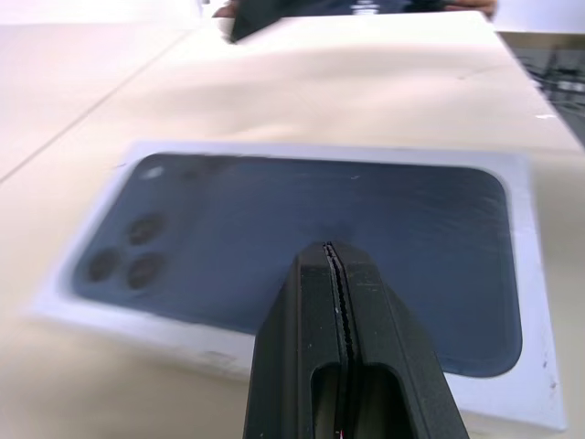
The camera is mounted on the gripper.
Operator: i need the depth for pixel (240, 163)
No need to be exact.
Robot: approx. 6 inches
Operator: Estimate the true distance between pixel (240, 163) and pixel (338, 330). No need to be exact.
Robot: approx. 4 inches
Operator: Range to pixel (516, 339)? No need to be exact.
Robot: approx. 4 inches
